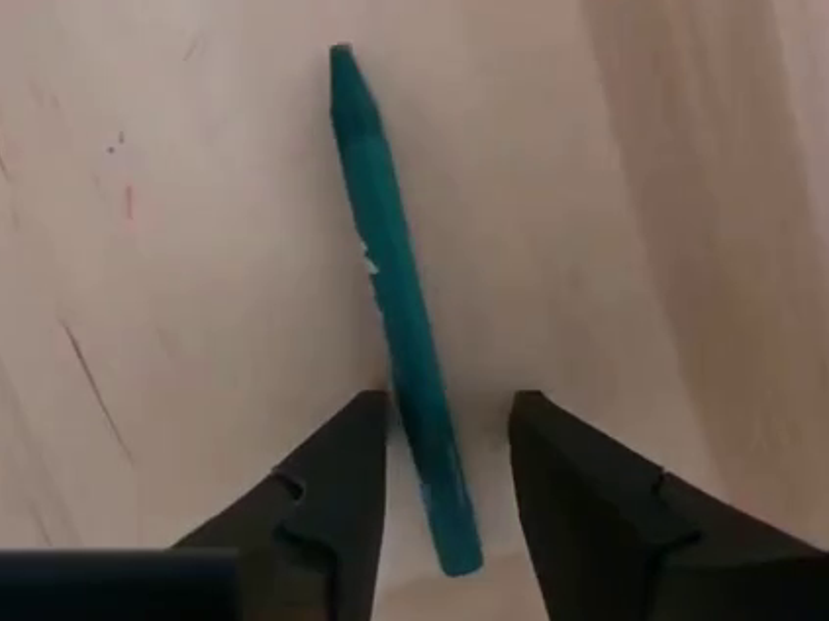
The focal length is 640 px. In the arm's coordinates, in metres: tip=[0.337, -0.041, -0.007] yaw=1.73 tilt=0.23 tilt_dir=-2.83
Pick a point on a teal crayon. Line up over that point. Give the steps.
Teal crayon: pixel (396, 304)
Going straight down, the gripper lands at: (455, 414)
Gap right in the image ~ -0.010 m
Gap up in the image ~ 0.019 m
Image right, in the arm's axes = (cos(yaw), sin(yaw)) = (cos(1.73), sin(1.73)) = (-0.159, 0.987)
Image up, in the arm's axes = (-sin(yaw), cos(yaw)) = (-0.987, -0.159)
Move = gap right * image right + gap up * image up = -0.010 * (-0.159, 0.987) + 0.019 * (-0.987, -0.159) = (-0.017, -0.013) m
Target = tip + move = (0.337, -0.041) + (-0.017, -0.013) = (0.320, -0.054) m
Length of the move = sqrt((-0.017)**2 + (-0.013)**2) = 0.021 m
Lined up before moving (within 0.02 m)? 0.021 >= 0.02, so no
